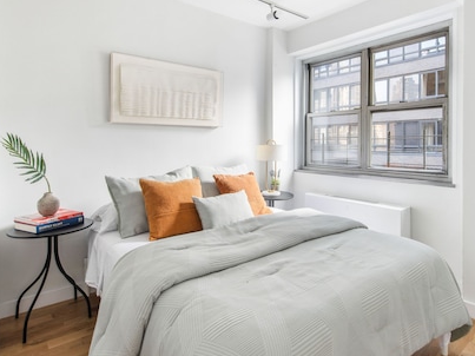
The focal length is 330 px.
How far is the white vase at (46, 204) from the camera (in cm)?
224.6
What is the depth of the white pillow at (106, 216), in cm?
244.7
